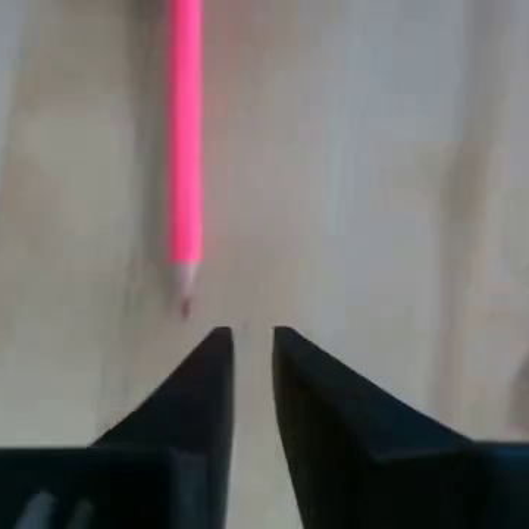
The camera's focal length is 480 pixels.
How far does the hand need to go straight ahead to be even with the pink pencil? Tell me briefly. 23 millimeters.
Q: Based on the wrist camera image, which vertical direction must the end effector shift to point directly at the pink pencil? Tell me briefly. It's up.
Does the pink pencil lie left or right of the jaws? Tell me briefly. From what I can see, left.
